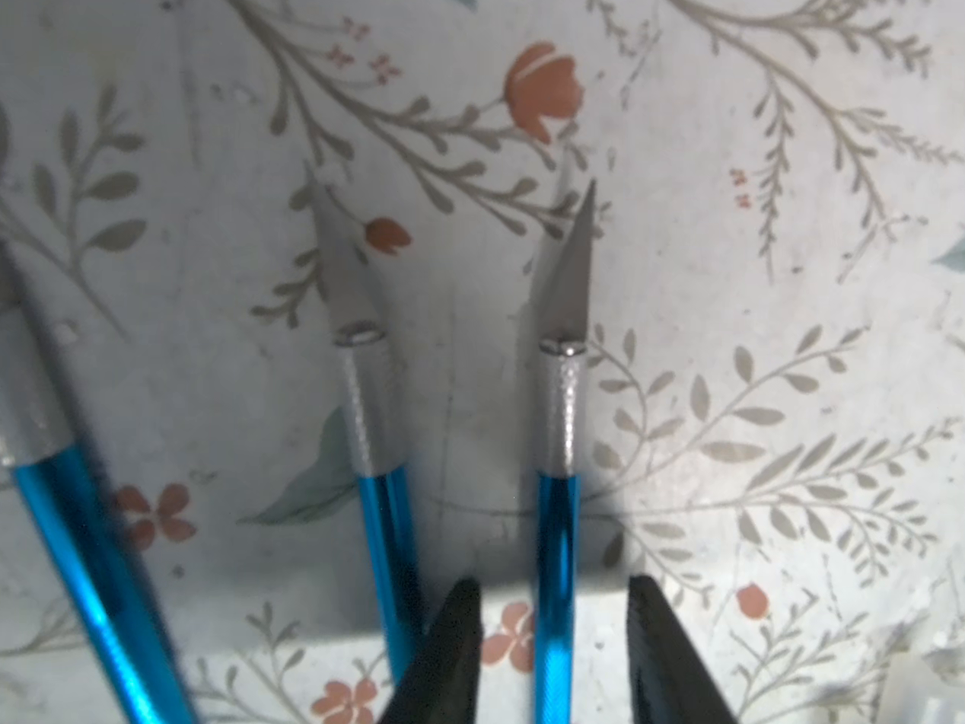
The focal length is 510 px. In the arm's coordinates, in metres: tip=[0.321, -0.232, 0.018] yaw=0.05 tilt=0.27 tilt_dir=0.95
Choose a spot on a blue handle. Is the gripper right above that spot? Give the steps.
Blue handle: at (60, 492)
Spot straight below the gripper: (549, 601)
Error right in the picture: about -0.073 m
Error up in the picture: about 0.031 m
Picture right, in the arm's axes = (cos(yaw), sin(yaw)) = (cos(0.05), sin(0.05)) = (0.999, 0.050)
Picture up, in the arm's axes = (-sin(yaw), cos(yaw)) = (-0.050, 0.999)
Move = error right * picture right + error up * picture up = -0.073 * (0.999, 0.050) + 0.031 * (-0.050, 0.999) = (-0.074, 0.027) m
Target = tip + move = (0.321, -0.232) + (-0.074, 0.027) = (0.247, -0.205) m
Length of the move = sqrt((-0.074)^2 + 0.027^2) = 0.079 m
Lined up (within 0.02 m)? 0.079 >= 0.02, so no
